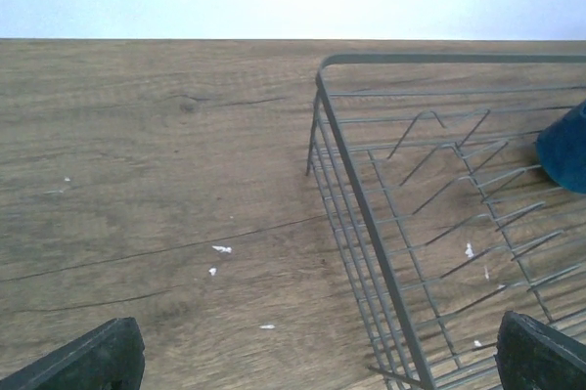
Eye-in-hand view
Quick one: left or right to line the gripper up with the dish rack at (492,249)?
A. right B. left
A
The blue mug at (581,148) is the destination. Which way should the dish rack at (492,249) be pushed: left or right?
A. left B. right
B
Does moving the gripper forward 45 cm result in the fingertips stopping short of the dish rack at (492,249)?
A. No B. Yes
A
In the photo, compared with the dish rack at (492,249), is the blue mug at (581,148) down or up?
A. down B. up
B
